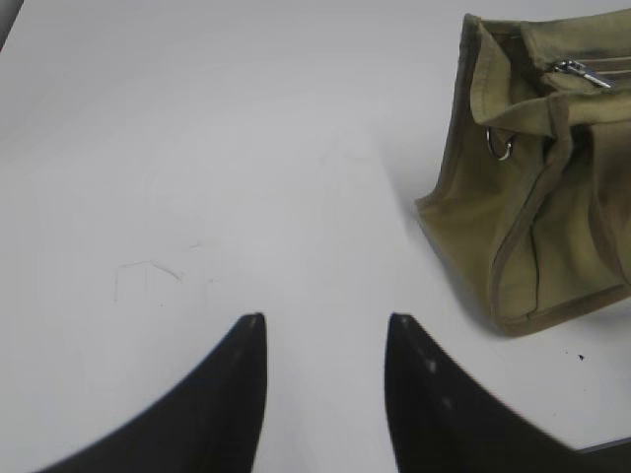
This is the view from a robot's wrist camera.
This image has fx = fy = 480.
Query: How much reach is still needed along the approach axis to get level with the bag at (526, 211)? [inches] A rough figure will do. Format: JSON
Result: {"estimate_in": 8}
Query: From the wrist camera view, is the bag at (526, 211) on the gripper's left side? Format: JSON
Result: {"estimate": false}
